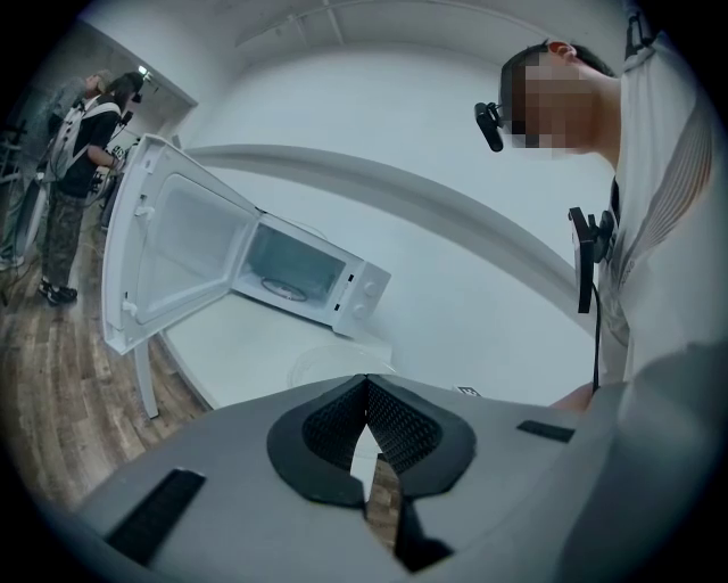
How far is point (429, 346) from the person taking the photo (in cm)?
79.4

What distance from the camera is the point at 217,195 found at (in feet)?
0.672

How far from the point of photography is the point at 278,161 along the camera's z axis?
1.009 metres

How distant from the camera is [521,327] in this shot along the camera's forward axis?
2.265 ft

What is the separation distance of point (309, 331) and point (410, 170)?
770mm

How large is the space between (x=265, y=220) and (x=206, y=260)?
204 mm

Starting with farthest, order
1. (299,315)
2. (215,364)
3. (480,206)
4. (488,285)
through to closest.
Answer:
(488,285) > (480,206) > (299,315) > (215,364)

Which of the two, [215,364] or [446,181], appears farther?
[446,181]

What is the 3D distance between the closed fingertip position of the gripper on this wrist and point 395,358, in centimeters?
78.6

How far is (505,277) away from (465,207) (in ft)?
1.297

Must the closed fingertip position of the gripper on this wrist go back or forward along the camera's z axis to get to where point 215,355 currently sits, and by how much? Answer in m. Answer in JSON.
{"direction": "forward", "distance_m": 0.111}

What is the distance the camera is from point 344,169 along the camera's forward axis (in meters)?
0.869

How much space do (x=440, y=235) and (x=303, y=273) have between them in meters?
0.679

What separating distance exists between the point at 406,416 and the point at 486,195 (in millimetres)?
863

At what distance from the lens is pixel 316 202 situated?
0.927m

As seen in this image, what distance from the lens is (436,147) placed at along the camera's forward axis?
630mm

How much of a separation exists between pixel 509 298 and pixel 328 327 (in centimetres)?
86.1

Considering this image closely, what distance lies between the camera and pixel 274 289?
0.544 meters

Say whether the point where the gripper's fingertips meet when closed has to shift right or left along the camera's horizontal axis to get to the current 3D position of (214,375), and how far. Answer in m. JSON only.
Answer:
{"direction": "left", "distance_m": 0.231}

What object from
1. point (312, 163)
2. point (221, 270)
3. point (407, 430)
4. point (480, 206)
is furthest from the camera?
point (312, 163)

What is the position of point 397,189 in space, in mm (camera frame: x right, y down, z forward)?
(175, -541, 827)

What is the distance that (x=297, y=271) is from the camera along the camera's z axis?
0.719 metres

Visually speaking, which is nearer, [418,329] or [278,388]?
[278,388]

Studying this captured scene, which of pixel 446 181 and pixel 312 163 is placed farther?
pixel 312 163

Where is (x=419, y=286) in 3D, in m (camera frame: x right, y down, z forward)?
(0.263, -0.023, 0.807)

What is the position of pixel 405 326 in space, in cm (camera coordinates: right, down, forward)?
(20.0, 17.3, 81.9)

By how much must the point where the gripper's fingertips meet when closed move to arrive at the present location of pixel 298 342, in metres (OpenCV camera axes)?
(-0.173, 0.075, 0.294)
